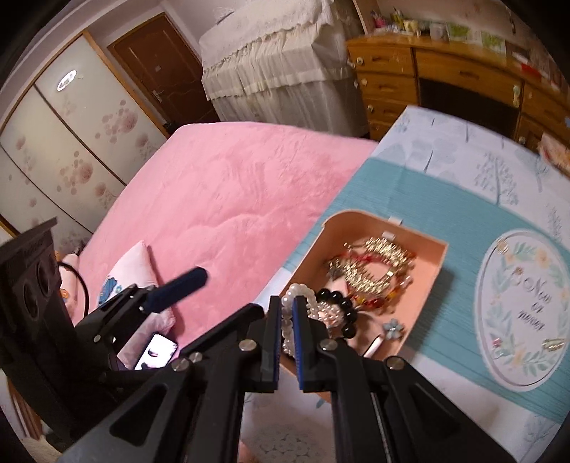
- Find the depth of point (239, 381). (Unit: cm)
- Roughly 6.0 centimetres
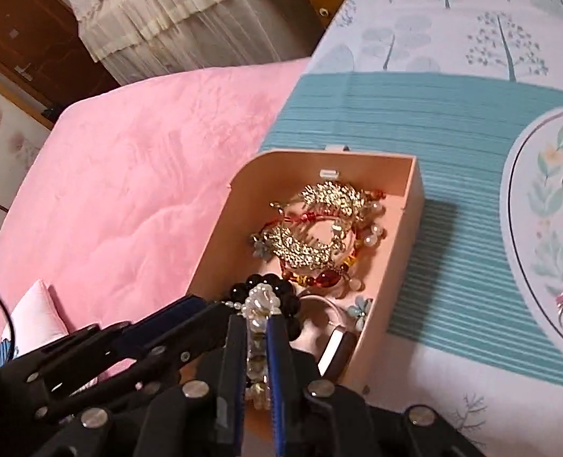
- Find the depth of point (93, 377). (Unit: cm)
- Roughly 14.5 centimetres
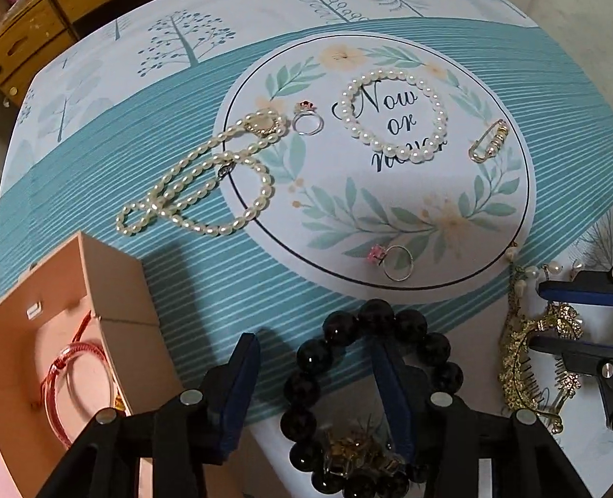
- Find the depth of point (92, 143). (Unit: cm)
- Roughly 16.2 centimetres
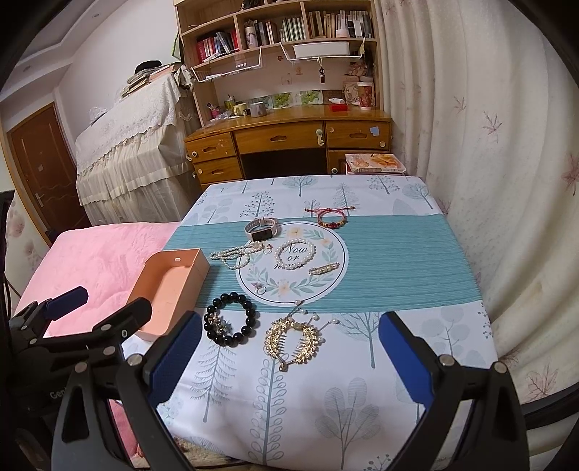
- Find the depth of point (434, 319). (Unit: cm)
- Roughly 26.5 centimetres
